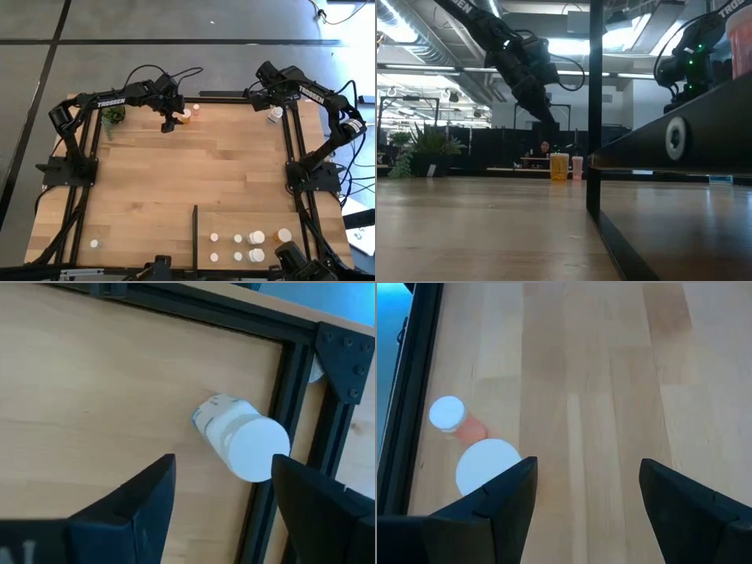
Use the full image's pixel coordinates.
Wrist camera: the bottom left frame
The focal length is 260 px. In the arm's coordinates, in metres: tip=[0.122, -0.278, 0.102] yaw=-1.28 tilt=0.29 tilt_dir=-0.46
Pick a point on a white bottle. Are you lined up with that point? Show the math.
White bottle: pixel (237, 435)
Going straight down, the gripper lands at: (187, 425)
Error right in the image ≈ 0.018 m
Error up in the image ≈ 0.006 m, after correcting for the viewing angle (in raw pixels, the point is below the landing spot)
Image right, in the arm's axes = (cos(yaw), sin(yaw)) = (cos(-1.28), sin(-1.28)) = (0.287, -0.958)
Image up, in the arm's axes = (-sin(yaw), cos(yaw)) = (0.958, 0.287)
Move = error right * image right + error up * image up = 0.018 * (0.287, -0.958) + 0.006 * (0.958, 0.287) = (0.011, -0.016) m
Target = tip + move = (0.122, -0.278) + (0.011, -0.016) = (0.133, -0.294) m
Distance to move = sqrt(0.011^2 + (-0.016)^2) = 0.019 m
Lined up (within 0.02 m)? 0.019 < 0.02, so yes
